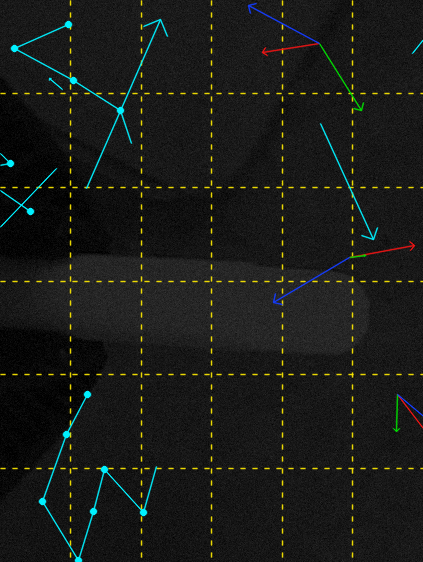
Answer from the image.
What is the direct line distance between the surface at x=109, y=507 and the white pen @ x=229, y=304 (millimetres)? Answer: 168 millimeters.
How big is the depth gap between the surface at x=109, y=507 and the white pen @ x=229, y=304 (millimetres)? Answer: 147 millimeters.
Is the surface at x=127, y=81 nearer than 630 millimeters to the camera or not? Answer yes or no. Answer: Yes.
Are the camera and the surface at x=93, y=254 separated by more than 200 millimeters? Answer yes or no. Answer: No.
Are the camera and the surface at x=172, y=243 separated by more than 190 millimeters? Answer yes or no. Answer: Yes.
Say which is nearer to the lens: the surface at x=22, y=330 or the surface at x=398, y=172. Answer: The surface at x=22, y=330.
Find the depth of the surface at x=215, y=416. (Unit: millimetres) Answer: 267 millimeters.
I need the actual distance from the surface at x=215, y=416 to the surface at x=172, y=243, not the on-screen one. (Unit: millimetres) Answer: 59 millimeters.
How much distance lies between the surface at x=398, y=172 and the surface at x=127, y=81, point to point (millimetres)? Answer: 93 millimeters.
